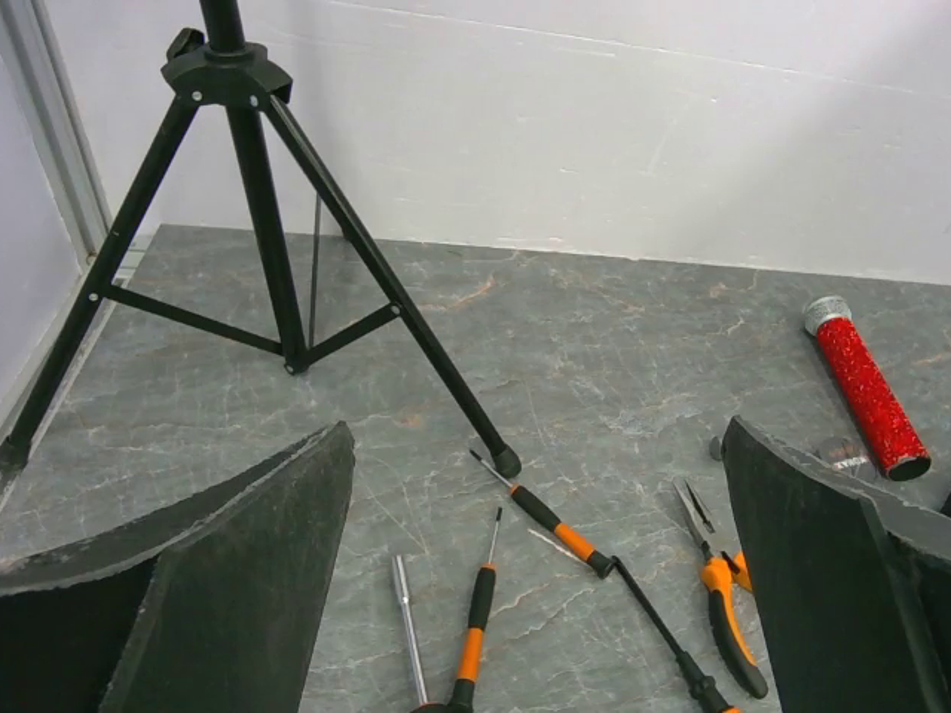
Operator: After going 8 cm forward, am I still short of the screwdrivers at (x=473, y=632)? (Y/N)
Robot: N.
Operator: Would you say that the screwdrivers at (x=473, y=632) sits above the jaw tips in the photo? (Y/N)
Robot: N.
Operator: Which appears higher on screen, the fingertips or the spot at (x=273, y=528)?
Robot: The fingertips.
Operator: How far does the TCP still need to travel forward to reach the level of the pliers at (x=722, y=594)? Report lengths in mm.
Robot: 74 mm.
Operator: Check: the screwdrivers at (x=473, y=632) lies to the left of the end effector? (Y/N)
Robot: Y.
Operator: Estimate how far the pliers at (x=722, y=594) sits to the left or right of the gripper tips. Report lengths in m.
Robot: Right 0.122 m.
